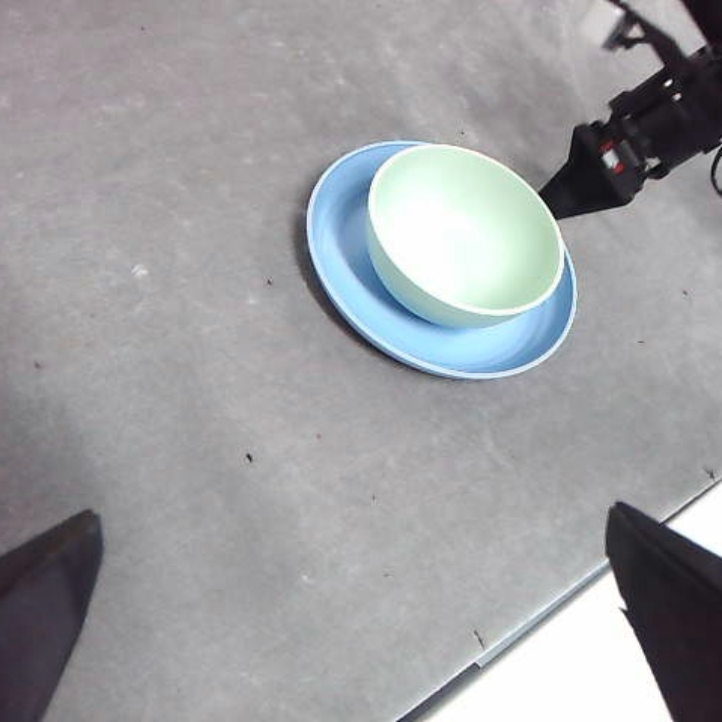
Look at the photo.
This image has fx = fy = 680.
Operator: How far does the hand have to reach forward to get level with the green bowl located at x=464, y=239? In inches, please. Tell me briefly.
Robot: 16.2 inches or so.
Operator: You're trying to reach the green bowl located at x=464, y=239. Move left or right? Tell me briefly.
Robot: The green bowl located at x=464, y=239? right.
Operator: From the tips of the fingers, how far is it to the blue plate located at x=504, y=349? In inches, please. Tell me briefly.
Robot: 14.1 inches from the fingertips.
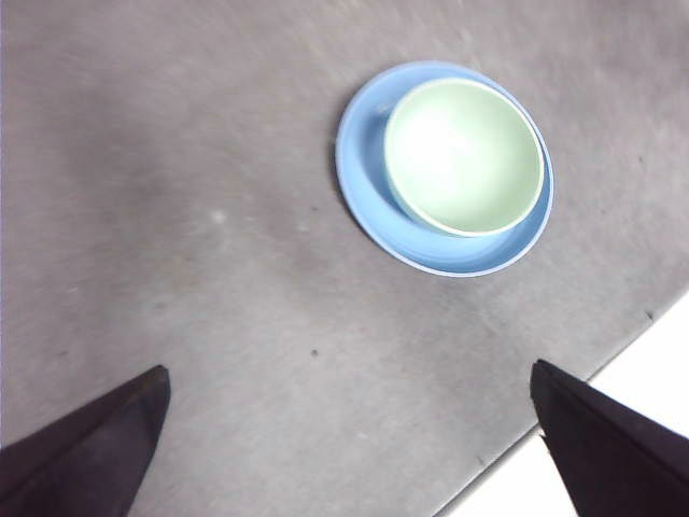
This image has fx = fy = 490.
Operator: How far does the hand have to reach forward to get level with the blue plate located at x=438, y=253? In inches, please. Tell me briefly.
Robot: 11.8 inches or so.
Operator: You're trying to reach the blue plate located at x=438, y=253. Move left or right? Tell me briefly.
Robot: The blue plate located at x=438, y=253? right.
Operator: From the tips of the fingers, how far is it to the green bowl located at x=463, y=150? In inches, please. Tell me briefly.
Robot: 15.3 inches from the fingertips.
